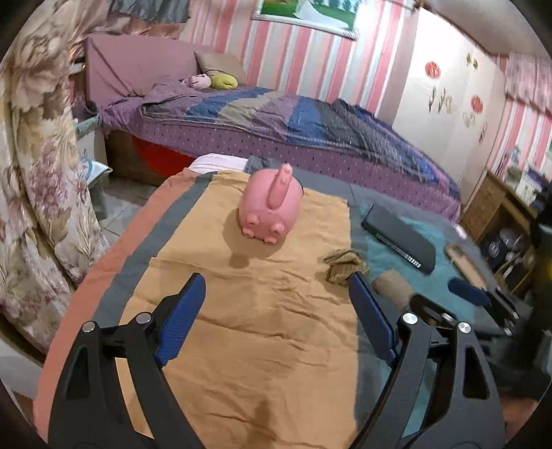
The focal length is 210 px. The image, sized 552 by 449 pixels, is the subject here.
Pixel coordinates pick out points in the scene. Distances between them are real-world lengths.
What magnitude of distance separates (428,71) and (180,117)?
2.339 meters

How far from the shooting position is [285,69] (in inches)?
85.19

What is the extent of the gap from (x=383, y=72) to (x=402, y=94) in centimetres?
64.5

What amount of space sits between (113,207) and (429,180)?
1584mm

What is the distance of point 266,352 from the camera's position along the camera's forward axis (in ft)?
0.512

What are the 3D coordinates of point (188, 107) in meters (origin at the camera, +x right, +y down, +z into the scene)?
(-0.413, -0.534, 0.850)

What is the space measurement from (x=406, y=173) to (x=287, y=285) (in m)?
0.833

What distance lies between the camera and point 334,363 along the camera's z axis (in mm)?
158

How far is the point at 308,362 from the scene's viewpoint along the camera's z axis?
15.5 centimetres

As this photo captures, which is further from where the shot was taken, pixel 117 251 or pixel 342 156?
pixel 342 156

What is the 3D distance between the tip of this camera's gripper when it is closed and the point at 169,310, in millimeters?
71

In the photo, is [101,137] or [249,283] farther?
[101,137]

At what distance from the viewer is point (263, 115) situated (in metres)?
0.855

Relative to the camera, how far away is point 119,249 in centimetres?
19.3

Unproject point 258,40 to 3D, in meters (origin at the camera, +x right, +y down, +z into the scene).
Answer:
(-0.212, -2.227, 1.957)

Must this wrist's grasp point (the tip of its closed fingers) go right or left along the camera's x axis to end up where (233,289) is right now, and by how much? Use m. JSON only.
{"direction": "left", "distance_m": 0.041}

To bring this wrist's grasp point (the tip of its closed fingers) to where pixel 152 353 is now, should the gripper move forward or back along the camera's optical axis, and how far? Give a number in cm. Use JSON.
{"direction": "back", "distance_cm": 7.8}

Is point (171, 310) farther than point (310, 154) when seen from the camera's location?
No

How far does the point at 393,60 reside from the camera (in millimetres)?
1791

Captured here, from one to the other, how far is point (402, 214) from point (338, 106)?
6.577 feet

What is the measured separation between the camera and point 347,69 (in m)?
2.026

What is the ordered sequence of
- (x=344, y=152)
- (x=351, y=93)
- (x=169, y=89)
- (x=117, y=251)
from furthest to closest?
1. (x=351, y=93)
2. (x=169, y=89)
3. (x=344, y=152)
4. (x=117, y=251)

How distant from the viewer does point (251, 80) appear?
230.0cm

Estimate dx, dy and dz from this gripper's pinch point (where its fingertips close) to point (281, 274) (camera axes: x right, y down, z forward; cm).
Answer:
(0.7, 2.4, 9.9)

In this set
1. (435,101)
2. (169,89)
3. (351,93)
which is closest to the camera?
(169,89)

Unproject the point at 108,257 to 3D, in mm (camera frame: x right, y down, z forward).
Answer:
(-186, 42, 182)

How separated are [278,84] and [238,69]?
0.546m
